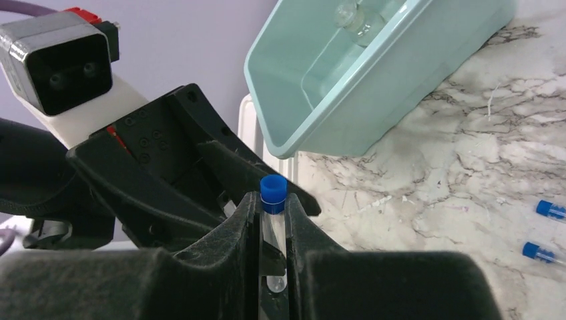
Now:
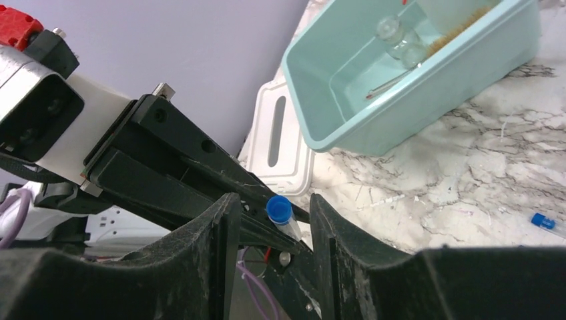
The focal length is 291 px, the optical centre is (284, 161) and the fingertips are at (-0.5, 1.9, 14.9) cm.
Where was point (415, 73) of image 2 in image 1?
[366, 53]
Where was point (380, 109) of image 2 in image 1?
[336, 100]
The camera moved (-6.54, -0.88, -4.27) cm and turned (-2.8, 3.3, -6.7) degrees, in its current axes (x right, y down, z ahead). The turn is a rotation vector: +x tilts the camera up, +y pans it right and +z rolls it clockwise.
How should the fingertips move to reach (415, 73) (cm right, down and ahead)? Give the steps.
In image 1: (366, 53)
Lens distortion: small
Without the rotation = (366, 53) rotated by (2.8, -3.3, 6.7) degrees = (362, 48)
Shift in x = 362 − 415 = -53 px
Pixels from centre = 362 − 284 = 78 px
Depth = (focal length × move right − pixels from centre × move ahead) / shift = (291 × (-6.54) − 78 × (-4.27)) / (-53) = (-1903.14 − (-333.06)) / (-53) = -1570.08 / (-53) = 29.6 cm
Right of the camera ≈ 13.5 cm
Down from the camera ≈ -9.1 cm
Offset = (right, down, depth) − fingertips = (13.5, -9.1, 29.6) − (-0.5, 1.9, 14.9) = (14.0, -11.0, 14.7) cm
Between the fingers? no
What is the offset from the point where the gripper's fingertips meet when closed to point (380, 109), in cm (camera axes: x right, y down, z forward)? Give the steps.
In image 1: (336, 100)
Lens distortion: small
Without the rotation = (336, 100) rotated by (2.8, -3.3, 6.7) degrees = (327, 91)
Shift in x = 327 − 380 = -53 px
Pixels from centre = 327 − 284 = 43 px
Depth = (focal length × move right − pixels from centre × move ahead) / shift = (291 × (-6.54) − 43 × (-4.27)) / (-53) = (-1903.14 − (-183.61)) / (-53) = -1719.53 / (-53) = 32.4 cm
Right of the camera = (x − centre x) × depth / focal length = (380 − 284) × 32.4 / 291 = 10.7 cm
Down from the camera = (y − centre y) × depth / focal length = (109 − 161) × 32.4 / 291 = -5.8 cm
Offset = (right, down, depth) − fingertips = (10.7, -5.8, 32.4) − (-0.5, 1.9, 14.9) = (11.2, -7.7, 17.5) cm
Between the fingers? no
